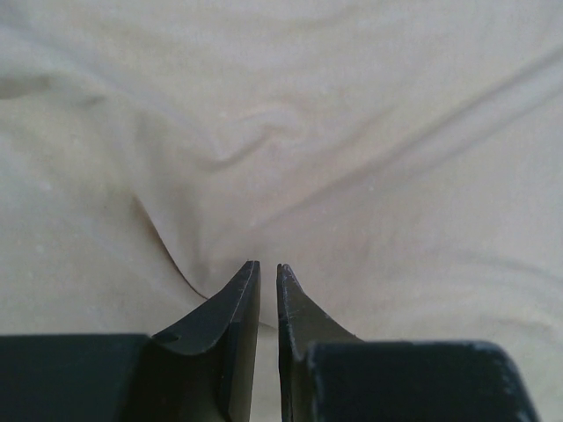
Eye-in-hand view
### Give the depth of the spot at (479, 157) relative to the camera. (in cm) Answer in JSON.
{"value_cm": 19.1}

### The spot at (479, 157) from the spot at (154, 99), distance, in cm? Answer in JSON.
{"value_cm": 17.5}

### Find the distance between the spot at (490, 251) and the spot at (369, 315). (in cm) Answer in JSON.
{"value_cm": 8.0}

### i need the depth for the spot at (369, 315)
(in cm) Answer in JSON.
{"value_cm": 18.6}

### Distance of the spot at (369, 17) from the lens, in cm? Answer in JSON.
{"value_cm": 17.6}

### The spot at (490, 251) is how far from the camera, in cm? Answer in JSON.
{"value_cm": 19.6}

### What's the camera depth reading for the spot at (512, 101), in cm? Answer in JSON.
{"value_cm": 19.3}

